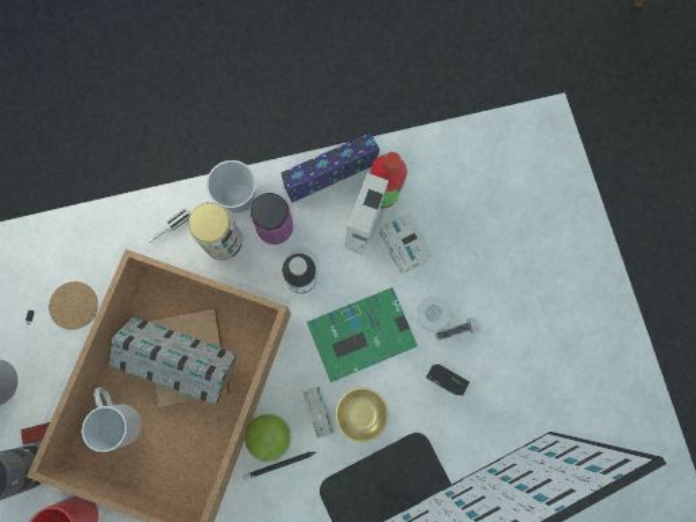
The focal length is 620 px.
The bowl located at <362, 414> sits 1.14 m from the camera.
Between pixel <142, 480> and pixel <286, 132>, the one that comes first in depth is pixel <142, 480>.
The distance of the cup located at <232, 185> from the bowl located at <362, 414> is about 0.51 m.
